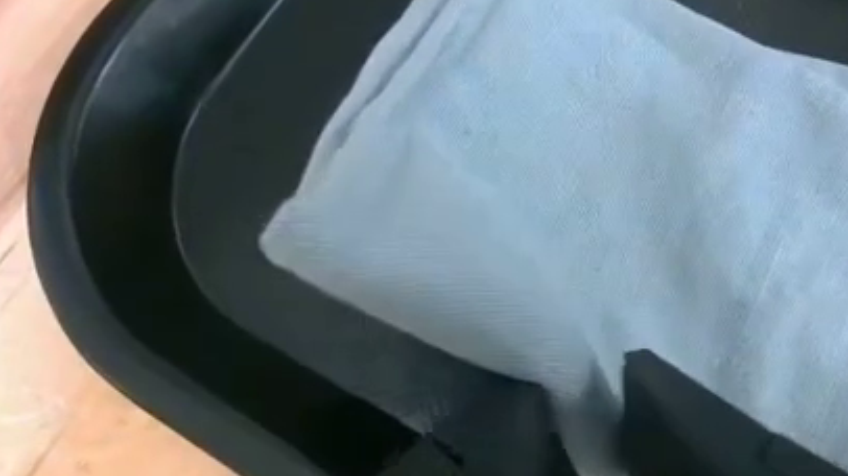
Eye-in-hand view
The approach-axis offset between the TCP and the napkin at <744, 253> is 4.0 centimeters.
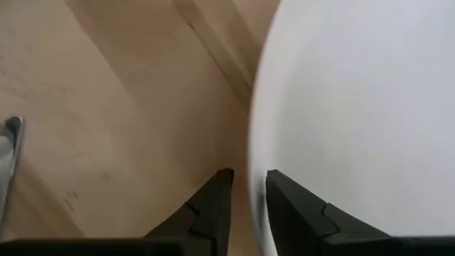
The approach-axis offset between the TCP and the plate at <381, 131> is 2.2 centimeters.
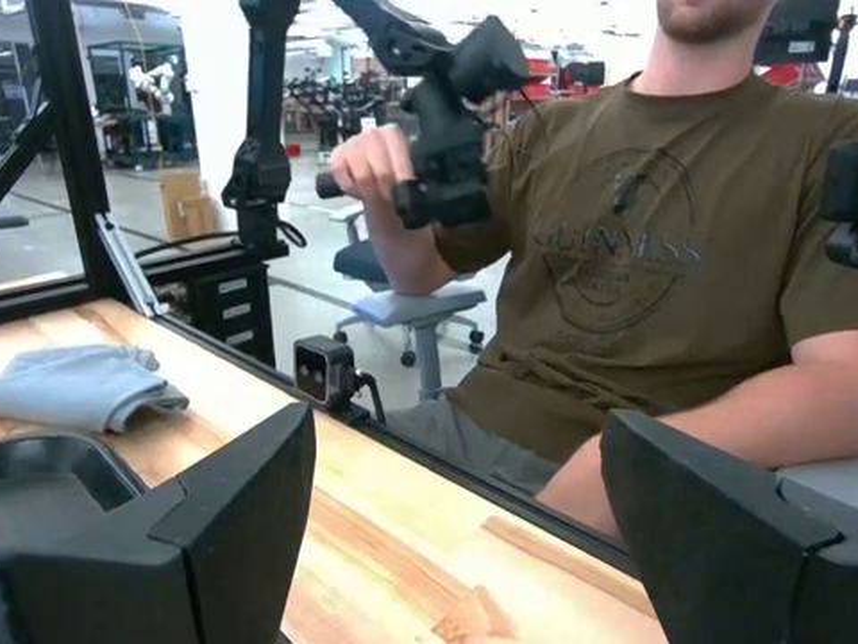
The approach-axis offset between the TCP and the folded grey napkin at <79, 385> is 31.1 centimeters.
